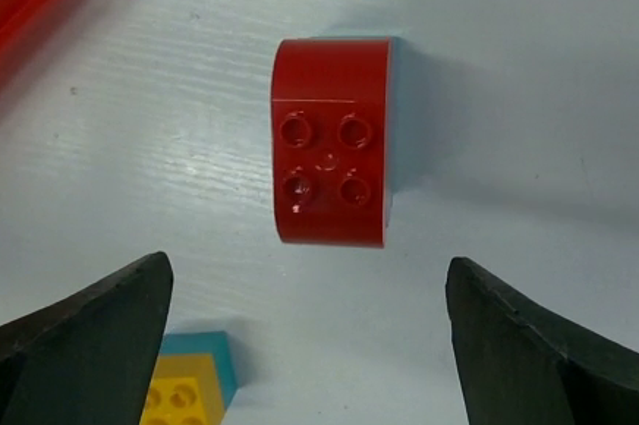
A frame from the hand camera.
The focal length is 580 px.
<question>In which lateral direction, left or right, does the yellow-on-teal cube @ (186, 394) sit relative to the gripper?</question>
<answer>left</answer>
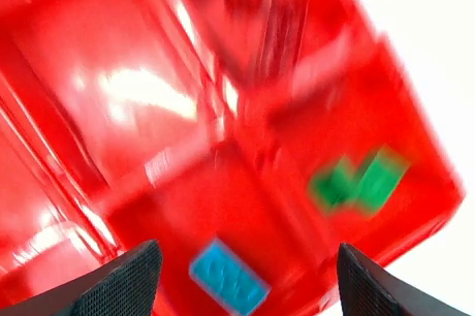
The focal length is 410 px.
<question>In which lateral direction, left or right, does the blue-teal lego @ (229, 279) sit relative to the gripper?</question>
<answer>left</answer>
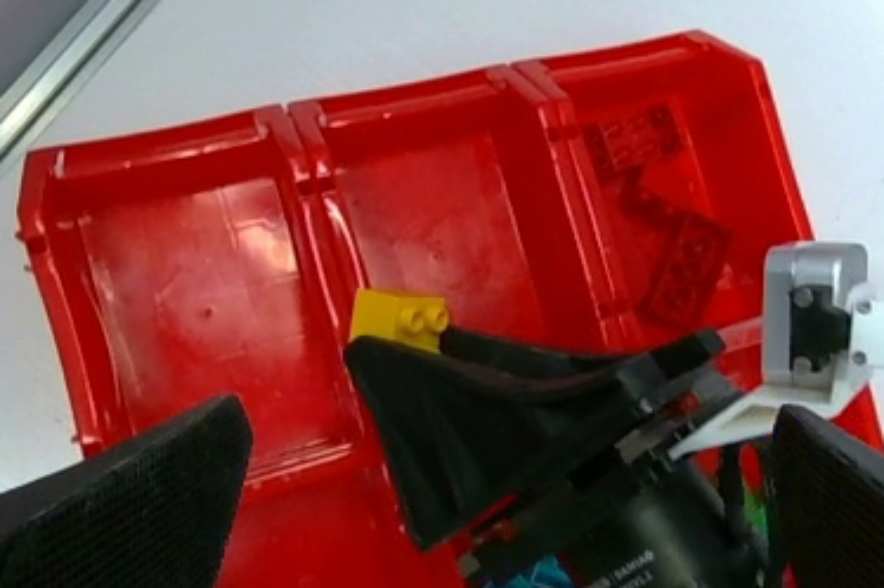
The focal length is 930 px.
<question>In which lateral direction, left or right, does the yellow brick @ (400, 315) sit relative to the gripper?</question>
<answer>left</answer>
